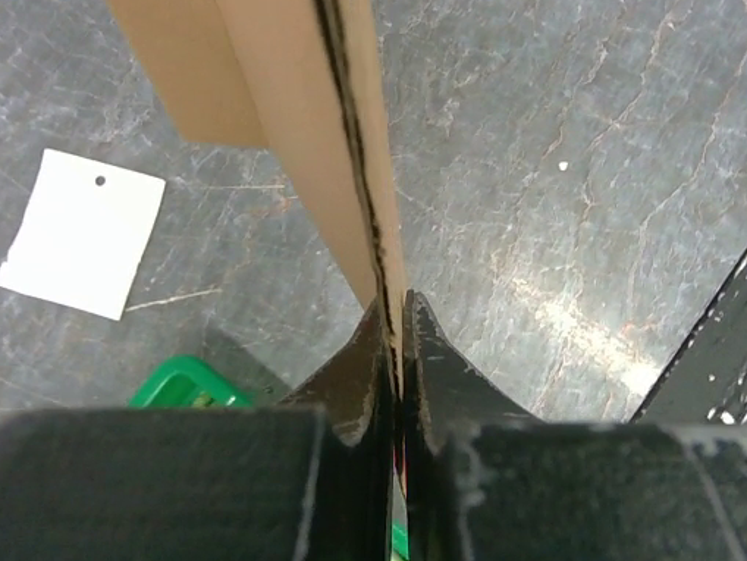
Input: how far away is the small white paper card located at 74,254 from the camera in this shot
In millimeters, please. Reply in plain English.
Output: The small white paper card located at 74,254 is at a depth of 416 millimeters.
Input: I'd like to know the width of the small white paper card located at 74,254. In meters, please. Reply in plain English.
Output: Measured across, the small white paper card located at 74,254 comes to 0.093 meters.
